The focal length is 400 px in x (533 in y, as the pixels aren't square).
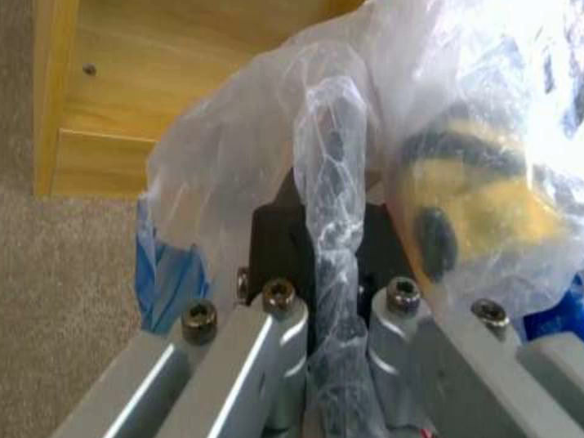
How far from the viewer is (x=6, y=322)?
381 mm

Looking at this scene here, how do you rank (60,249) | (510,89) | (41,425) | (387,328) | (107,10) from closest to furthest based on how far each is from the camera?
(387,328), (510,89), (41,425), (60,249), (107,10)

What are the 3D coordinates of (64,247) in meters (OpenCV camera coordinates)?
(-0.257, 0.024, 0.439)

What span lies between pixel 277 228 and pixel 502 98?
7.5 centimetres

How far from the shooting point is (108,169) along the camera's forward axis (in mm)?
462

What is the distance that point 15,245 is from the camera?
1.351 ft

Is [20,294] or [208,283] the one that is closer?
[208,283]

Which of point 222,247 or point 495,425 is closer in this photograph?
point 495,425

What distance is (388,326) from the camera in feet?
0.31

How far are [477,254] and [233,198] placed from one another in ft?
0.28

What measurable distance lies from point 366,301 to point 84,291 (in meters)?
0.41

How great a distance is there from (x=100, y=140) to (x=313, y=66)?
0.37 m

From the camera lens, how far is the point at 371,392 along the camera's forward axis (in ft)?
0.33

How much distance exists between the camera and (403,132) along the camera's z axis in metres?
0.13

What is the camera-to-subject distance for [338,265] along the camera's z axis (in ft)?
0.34

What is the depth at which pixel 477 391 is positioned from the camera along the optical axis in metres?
0.07

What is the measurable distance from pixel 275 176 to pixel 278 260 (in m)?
0.04

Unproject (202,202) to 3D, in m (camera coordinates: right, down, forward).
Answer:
(-0.036, -0.005, 0.159)

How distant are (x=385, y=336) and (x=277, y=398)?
0.03 m

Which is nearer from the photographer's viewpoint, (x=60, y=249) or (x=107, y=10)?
(x=60, y=249)

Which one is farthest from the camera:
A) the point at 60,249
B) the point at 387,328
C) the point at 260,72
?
the point at 60,249

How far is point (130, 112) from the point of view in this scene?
46.0 centimetres

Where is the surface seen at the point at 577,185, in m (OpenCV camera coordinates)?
(0.088, -0.008, 0.125)
